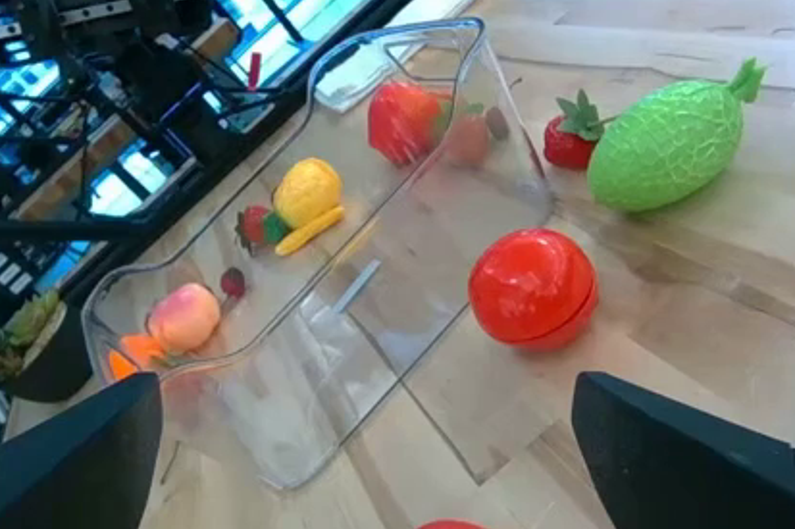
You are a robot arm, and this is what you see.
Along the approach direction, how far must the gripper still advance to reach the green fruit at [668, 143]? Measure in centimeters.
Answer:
Only counting the approach direction, the green fruit at [668, 143] is forward of the fingertip plane by 17.2 centimeters.
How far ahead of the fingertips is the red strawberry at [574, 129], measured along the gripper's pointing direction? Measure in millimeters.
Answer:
The approach-axis offset between the TCP and the red strawberry at [574, 129] is 244 millimeters.
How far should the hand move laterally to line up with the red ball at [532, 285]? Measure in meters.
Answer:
Measured left/right from the fingertips, the red ball at [532, 285] sits 0.074 meters right.
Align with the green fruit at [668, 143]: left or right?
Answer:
Aligning the TCP with the green fruit at [668, 143] requires a shift to the right.
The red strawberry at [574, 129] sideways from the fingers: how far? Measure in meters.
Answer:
To line the gripper up with the red strawberry at [574, 129], it needs to move 0.119 meters right.
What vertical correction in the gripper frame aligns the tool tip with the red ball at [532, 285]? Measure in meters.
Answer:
The up/down move of the end effector in its own frame that lines it up with the red ball at [532, 285] is 0.034 meters down.
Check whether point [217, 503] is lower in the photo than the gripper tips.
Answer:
Yes.
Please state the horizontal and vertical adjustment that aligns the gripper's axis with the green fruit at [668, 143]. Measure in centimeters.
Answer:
The alignment correction needed for the green fruit at [668, 143] in gripper coordinates is 13.3 centimeters right and 2.2 centimeters up.
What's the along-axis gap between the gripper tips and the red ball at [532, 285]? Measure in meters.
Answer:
To be level with the red ball at [532, 285], the gripper must still advance 0.149 meters.
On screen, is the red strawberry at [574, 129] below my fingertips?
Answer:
No.
